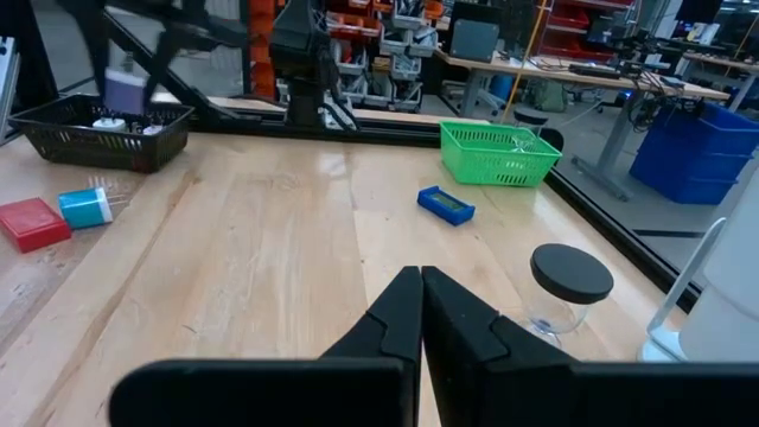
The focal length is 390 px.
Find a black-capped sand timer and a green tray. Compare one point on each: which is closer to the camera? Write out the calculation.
Black-capped sand timer: at (569, 288), depth ≈ 21.2 cm
Green tray: at (501, 151), depth ≈ 51.3 cm
Compare the depths: 21.2 < 51.3
Answer: black-capped sand timer
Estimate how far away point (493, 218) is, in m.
0.467
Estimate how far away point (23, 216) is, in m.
0.330
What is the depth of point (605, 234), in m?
0.462
